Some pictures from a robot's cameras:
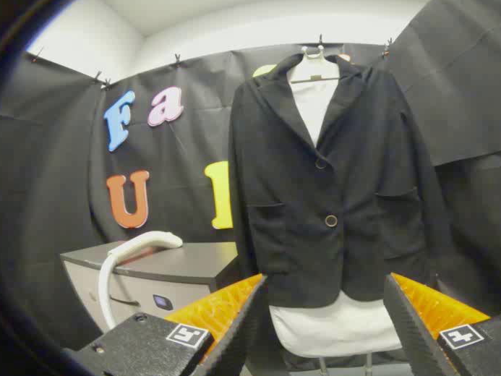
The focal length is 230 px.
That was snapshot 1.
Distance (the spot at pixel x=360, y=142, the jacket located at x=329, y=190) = 0.129 metres
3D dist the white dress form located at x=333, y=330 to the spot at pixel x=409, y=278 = 0.191 metres
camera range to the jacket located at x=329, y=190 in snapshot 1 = 0.421 metres
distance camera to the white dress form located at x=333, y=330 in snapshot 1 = 0.345 metres
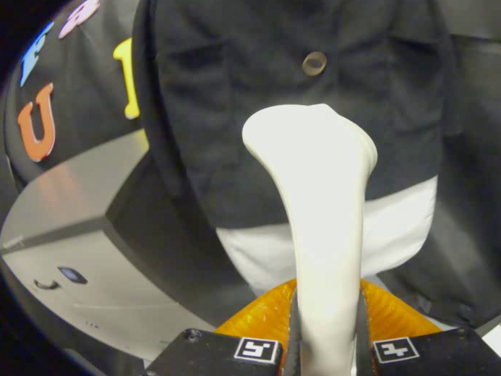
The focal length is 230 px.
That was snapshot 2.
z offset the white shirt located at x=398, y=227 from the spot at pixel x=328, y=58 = 0.071 metres
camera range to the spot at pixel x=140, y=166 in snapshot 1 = 1.063 metres
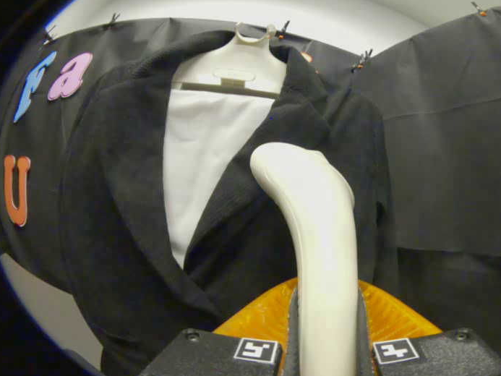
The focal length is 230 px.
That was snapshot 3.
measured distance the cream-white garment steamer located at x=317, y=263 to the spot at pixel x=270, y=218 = 0.092 metres
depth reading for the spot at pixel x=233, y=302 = 0.190 metres
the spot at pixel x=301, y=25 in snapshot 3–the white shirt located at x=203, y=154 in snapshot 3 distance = 0.960 metres
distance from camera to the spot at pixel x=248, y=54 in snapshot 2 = 0.201 metres
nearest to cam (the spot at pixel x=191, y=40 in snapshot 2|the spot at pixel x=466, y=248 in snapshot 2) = the spot at pixel x=191, y=40 in snapshot 2
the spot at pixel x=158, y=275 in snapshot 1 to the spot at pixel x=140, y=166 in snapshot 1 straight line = 0.822 metres
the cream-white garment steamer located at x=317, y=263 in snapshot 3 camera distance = 0.108 metres
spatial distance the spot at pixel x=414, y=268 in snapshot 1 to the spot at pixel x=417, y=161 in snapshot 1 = 0.257 metres
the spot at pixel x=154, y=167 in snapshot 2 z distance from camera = 0.286 metres
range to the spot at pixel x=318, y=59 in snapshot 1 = 0.498 metres
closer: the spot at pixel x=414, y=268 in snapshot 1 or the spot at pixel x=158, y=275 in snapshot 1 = the spot at pixel x=414, y=268 in snapshot 1
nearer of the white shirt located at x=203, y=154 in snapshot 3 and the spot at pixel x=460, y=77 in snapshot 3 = the white shirt located at x=203, y=154 in snapshot 3
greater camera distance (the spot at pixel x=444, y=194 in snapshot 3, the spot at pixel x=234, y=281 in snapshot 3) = the spot at pixel x=444, y=194 in snapshot 3
